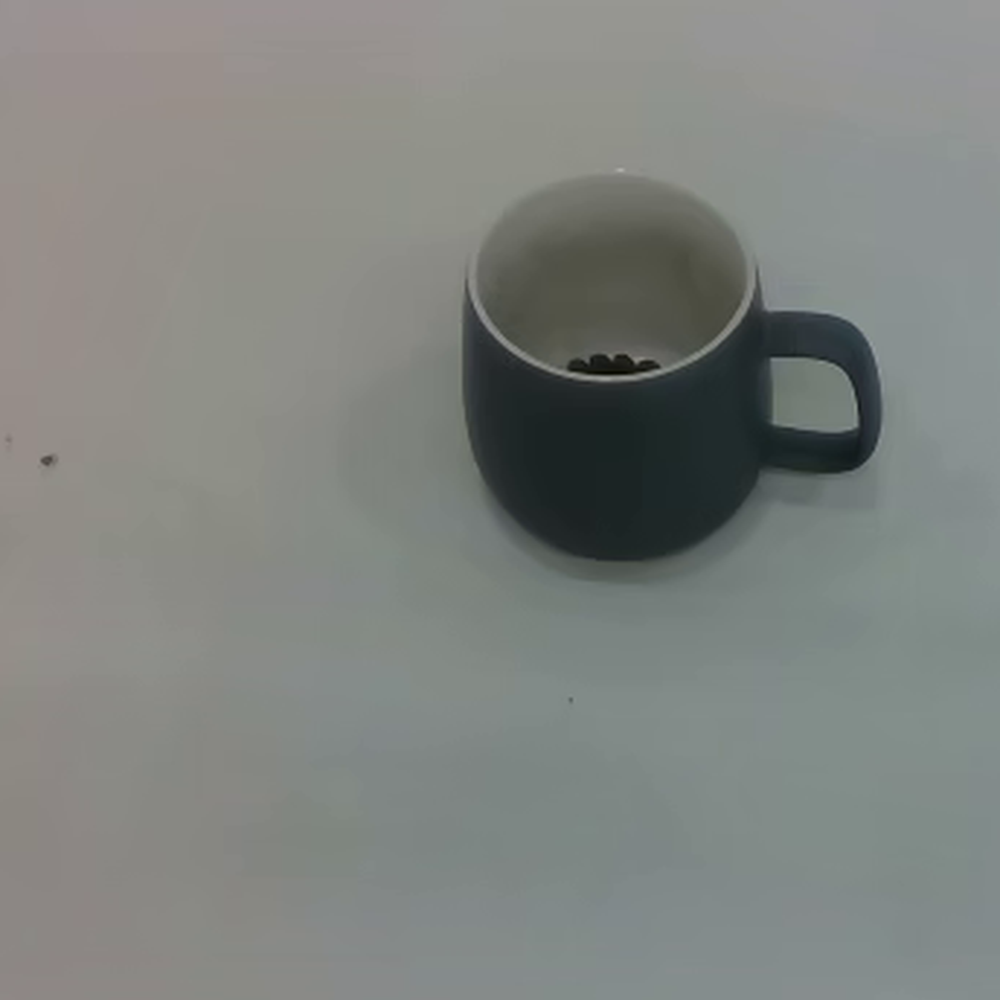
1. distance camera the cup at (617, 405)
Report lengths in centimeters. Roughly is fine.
50 centimeters
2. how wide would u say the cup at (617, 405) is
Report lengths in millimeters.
103 millimeters
